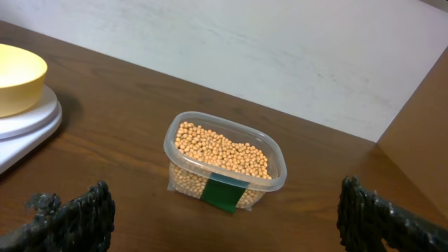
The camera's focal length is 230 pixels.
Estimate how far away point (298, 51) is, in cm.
58.2
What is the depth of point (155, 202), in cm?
27.4
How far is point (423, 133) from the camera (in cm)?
58.5
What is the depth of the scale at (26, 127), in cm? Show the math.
Physical size ~ 4.1 cm
Edge pixels: (13, 115), (36, 145)
Size in the image = sqrt((36 - 13)**2 + (145 - 115)**2) = 38 px
Depth = focal length * physical size / size in the image = 230 * 4.1 / 38 = 24.8 cm
